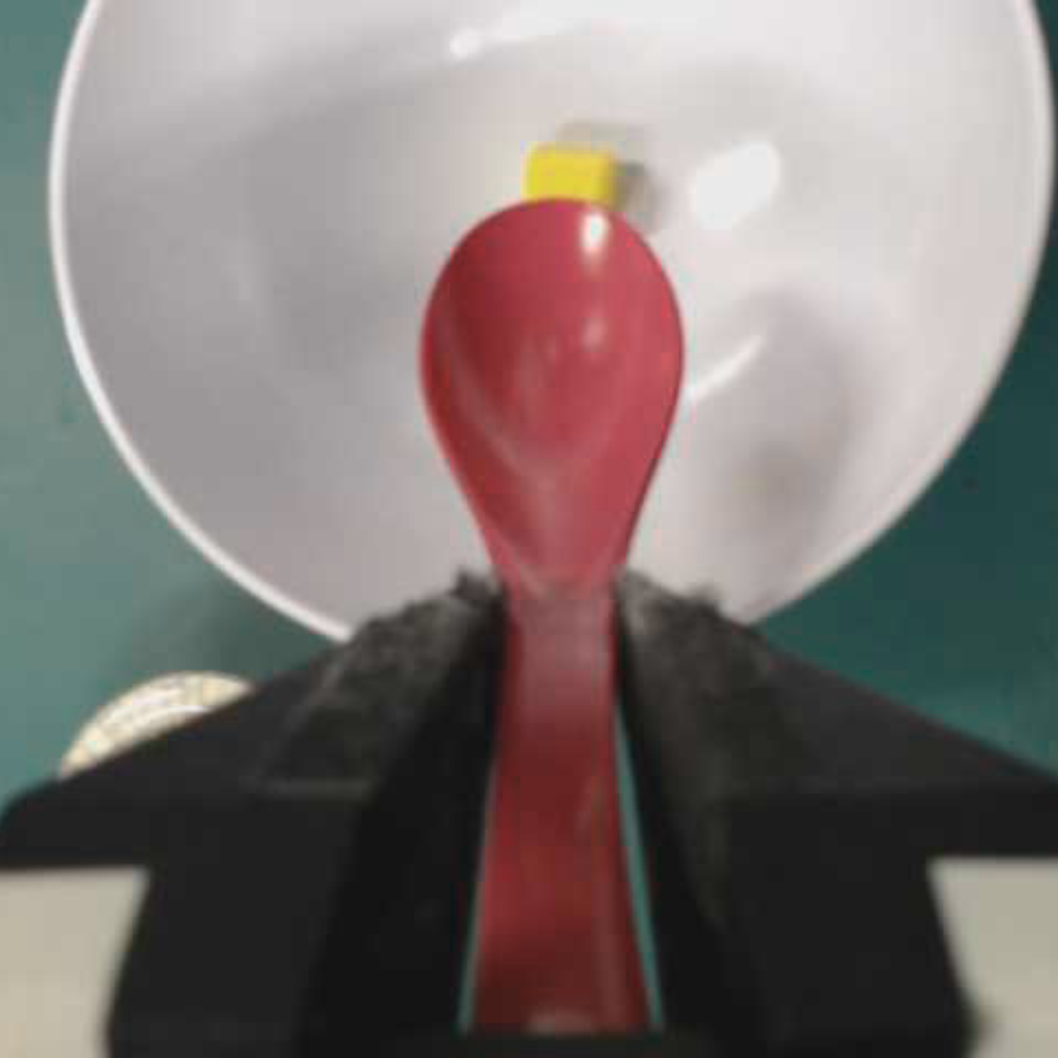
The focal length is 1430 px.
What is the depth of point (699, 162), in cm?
26.2
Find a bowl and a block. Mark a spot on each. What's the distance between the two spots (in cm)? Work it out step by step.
Bowl: pixel (241, 289), depth ≈ 24.1 cm
Block: pixel (574, 175), depth ≈ 24.9 cm
Difference across the image ≈ 6.0 cm
Depth difference = 24.9 - 24.1 = 0.8 cm
Total distance = √(difference across the image² + depth difference²) = √(6.0² + 0.8²) = 6.1 cm
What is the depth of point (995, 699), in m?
0.262
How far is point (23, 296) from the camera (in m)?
0.301
